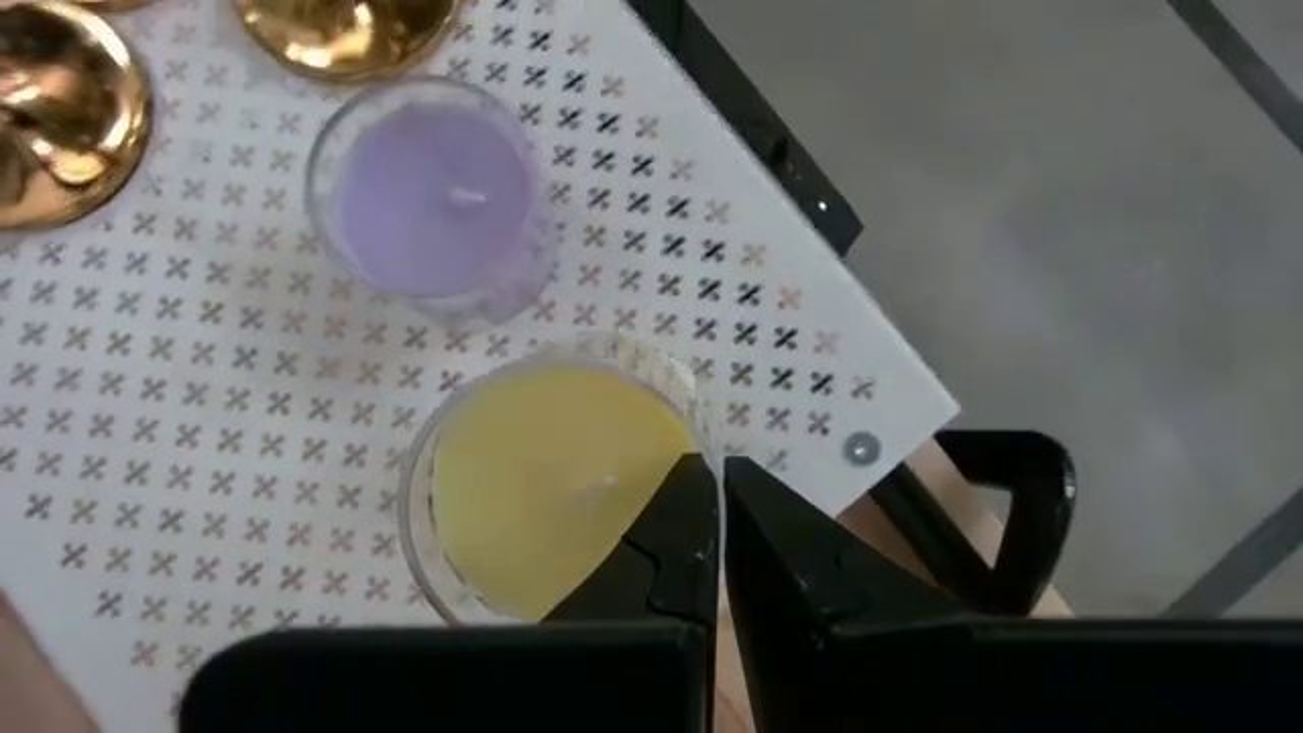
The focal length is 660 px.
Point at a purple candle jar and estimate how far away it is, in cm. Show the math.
Location: (428, 212)
Opposite edges: (317, 231), (540, 181)
Span in the image = sqrt((540 - 317)^2 + (231 - 181)^2) = 229 px
True span ≈ 5.1 cm
Distance = focal length * true span / span in the image = 660 * 5.1 / 229 = 14.7 cm
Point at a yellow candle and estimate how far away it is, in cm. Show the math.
Location: (562, 440)
Opposite edges: (458, 569), (620, 376)
Span in the image = sqrt((620 - 458)^2 + (569 - 376)^2) = 252 px
True span ≈ 4.3 cm
Distance = focal length * true span / span in the image = 660 * 4.3 / 252 = 11.3 cm
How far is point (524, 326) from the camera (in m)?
0.183
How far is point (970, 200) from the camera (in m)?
1.225
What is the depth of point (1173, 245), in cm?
124.1
